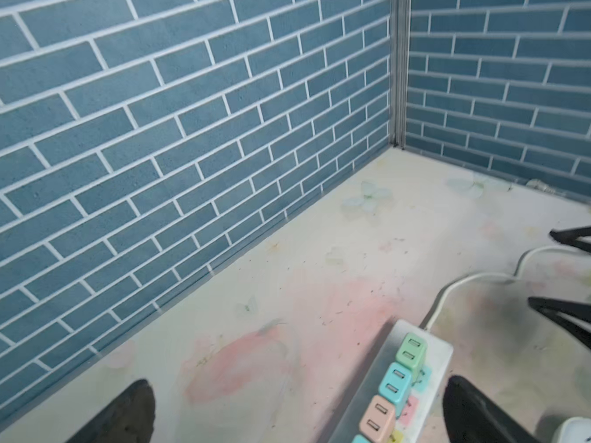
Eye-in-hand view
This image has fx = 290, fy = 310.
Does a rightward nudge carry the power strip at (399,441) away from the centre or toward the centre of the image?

Away from the centre

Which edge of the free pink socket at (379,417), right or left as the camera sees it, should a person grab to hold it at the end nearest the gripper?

Left

